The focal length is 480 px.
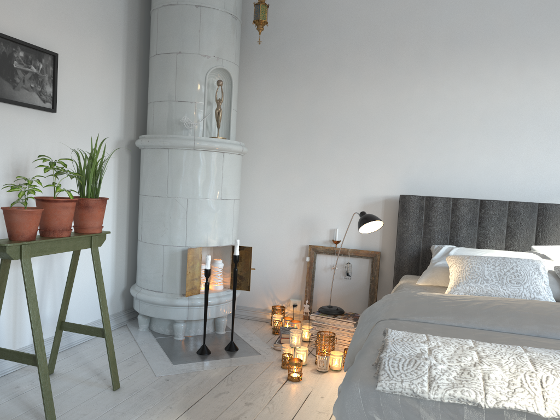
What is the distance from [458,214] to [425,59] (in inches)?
43.0

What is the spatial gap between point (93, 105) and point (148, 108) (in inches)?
14.5

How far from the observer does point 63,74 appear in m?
2.82

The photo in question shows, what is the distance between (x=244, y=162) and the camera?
379 cm

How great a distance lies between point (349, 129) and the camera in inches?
138

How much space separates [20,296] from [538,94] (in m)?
3.35

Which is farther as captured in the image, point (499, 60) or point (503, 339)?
point (499, 60)

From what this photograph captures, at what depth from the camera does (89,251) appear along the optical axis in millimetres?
3155

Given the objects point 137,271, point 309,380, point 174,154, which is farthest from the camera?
point 137,271

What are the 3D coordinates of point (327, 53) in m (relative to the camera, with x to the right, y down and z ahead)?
(0.35, -1.21, 3.54)

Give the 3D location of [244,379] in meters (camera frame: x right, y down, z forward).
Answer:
(-0.19, 0.88, 2.64)

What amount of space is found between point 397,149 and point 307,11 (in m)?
1.22

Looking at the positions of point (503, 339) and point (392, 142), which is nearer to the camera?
point (503, 339)

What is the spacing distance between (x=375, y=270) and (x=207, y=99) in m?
1.67

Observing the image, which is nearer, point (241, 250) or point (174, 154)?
point (174, 154)

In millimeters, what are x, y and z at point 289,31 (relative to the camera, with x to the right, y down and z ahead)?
(67, -1396, 3621)

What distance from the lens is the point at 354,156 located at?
351 centimetres

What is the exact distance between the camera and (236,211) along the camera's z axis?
340 centimetres

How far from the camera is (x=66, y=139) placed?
2883 mm

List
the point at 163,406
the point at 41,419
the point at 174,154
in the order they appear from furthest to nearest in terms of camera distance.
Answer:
the point at 174,154
the point at 163,406
the point at 41,419

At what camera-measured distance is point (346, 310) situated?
3.59 meters

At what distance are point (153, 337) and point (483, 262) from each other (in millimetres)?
2108

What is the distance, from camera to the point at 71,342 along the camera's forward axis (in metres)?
2.99
